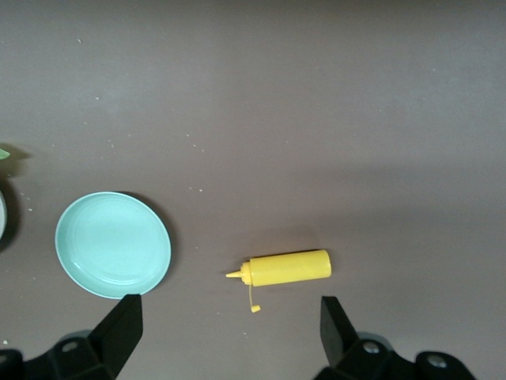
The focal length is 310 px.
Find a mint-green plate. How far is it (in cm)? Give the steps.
Location: (113, 243)
Edges: (55, 245), (169, 245)
Size in the image = 169 - 55 = 114 px
Actual size ~ 19.8 cm
Depth = focal length * actual size / size in the image = 310 * 19.8 / 114 = 53.8 cm
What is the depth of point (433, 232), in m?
0.550
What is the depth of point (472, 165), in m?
0.524
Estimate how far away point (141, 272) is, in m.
0.557
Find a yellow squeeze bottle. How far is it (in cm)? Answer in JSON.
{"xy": [285, 268], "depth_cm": 51.9}
